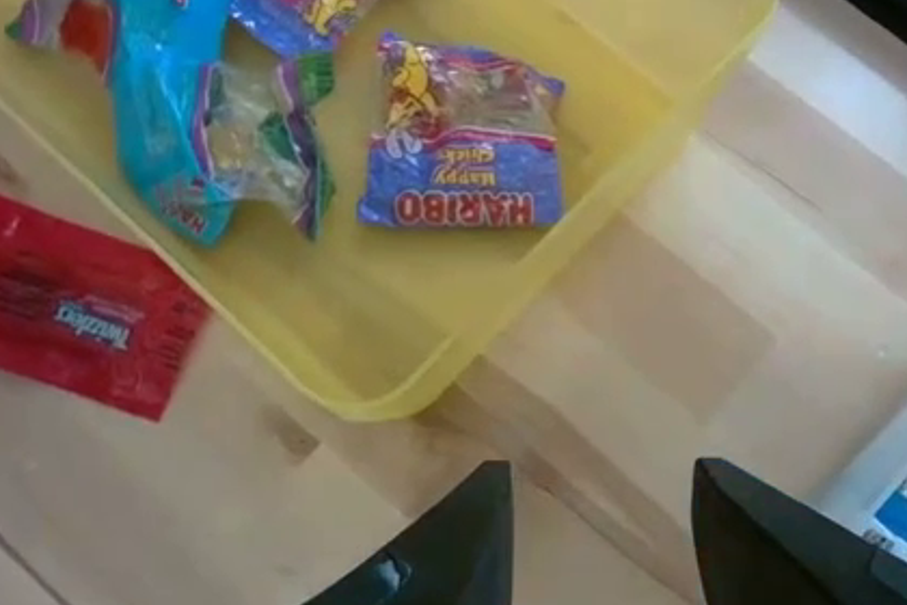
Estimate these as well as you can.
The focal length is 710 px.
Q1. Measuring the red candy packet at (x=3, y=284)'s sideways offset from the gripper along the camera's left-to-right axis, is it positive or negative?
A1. negative

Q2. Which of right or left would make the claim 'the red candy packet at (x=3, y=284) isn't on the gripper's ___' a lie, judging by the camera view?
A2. left

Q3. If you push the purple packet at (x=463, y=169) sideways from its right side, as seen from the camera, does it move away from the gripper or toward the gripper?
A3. away from the gripper

